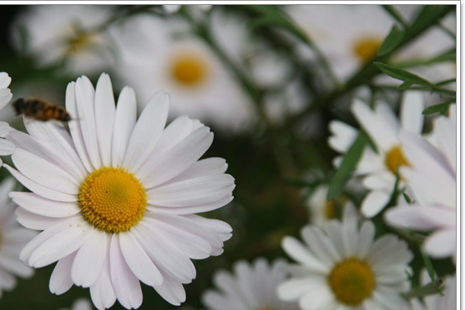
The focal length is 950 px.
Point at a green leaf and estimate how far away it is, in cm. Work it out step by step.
Pixel: (347, 165)
Endpoints: (329, 199), (365, 133)
Apparent size = √((365 − 329)² + (199 − 133)²) = 75 px
Real size ≈ 1.8 cm
Depth = focal length × real size ÷ apparent size = 950 × 1.8 ÷ 75 = 22.8 cm
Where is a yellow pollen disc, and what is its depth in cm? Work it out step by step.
Pixel: (112, 199)
Endpoints: (80, 186), (144, 213)
Apparent size = √((144 − 80)² + (213 − 186)²) = 69 px
Real size ≈ 1.5 cm
Depth = focal length × real size ÷ apparent size = 950 × 1.5 ÷ 69 = 20.7 cm
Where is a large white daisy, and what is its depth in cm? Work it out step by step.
Pixel: (120, 195)
Endpoints: (26, 118), (191, 281)
Apparent size = √((191 − 26)² + (281 − 118)²) = 232 px
Real size ≈ 5.0 cm
Depth = focal length × real size ÷ apparent size = 950 × 5.0 ÷ 232 = 20.5 cm
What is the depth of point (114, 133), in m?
0.211
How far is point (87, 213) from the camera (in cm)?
20.7
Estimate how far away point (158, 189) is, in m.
0.211
